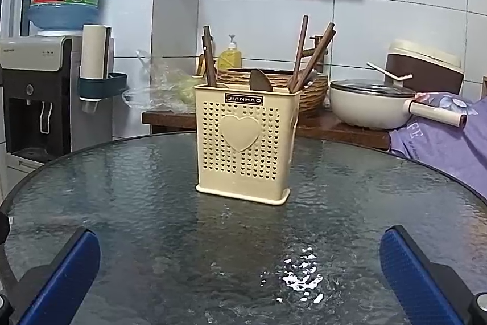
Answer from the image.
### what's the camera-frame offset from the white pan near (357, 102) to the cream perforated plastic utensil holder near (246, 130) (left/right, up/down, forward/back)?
338 mm left, then 77 mm down, then 511 mm back

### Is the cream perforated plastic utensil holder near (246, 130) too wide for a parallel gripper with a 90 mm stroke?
yes

